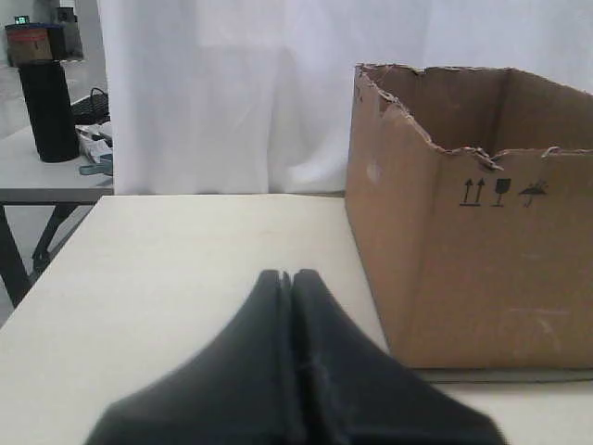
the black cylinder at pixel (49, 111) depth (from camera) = 92.2 cm
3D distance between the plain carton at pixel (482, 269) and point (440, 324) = 5.7 cm
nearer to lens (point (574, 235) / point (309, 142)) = point (574, 235)
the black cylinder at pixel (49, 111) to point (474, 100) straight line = 79.8 cm
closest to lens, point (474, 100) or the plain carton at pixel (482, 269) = the plain carton at pixel (482, 269)
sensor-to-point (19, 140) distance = 109.9 cm
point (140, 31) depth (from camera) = 59.9 cm
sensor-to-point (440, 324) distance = 34.7 cm
